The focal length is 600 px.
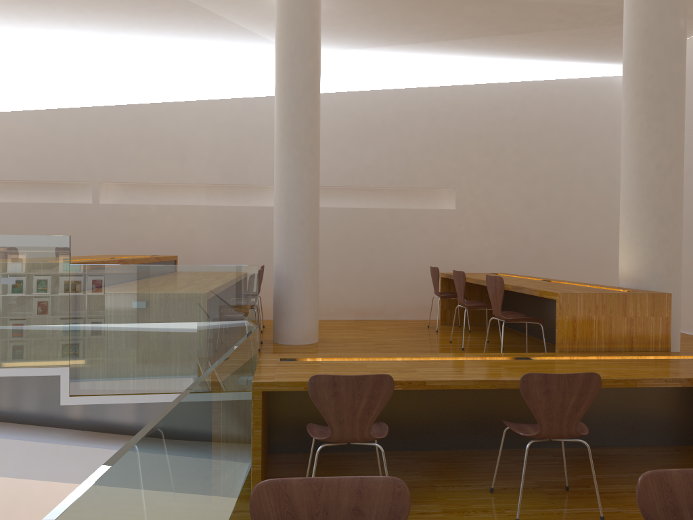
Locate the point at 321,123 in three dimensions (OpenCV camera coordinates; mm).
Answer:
(-310, -1667, 7338)

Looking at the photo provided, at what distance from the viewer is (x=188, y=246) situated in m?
7.23

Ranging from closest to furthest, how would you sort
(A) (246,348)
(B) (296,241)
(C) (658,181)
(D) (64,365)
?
1. (A) (246,348)
2. (D) (64,365)
3. (C) (658,181)
4. (B) (296,241)

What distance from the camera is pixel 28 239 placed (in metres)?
3.46

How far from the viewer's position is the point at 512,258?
7.58 metres

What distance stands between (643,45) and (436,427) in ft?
10.3

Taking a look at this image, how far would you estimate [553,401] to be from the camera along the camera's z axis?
109 inches

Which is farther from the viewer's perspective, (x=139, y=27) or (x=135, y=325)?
(x=139, y=27)

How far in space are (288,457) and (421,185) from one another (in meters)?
4.57

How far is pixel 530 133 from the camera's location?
7.56 meters

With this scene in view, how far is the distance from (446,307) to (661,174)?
3.10 meters

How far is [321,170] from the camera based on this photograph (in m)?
7.35

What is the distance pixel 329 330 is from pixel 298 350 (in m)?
1.27

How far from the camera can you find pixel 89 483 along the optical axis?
1231 millimetres

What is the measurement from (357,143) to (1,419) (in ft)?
16.3

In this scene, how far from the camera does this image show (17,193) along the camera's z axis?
726cm

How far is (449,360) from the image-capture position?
11.6 feet

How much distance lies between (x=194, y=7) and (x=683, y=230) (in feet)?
18.7

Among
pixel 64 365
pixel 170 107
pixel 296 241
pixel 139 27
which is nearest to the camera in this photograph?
pixel 64 365

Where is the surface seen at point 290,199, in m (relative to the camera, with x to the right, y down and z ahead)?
(-0.51, -0.55, 5.44)

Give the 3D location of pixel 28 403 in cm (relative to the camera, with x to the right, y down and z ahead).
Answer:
(-196, 88, 370)

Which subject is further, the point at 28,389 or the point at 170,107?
the point at 170,107
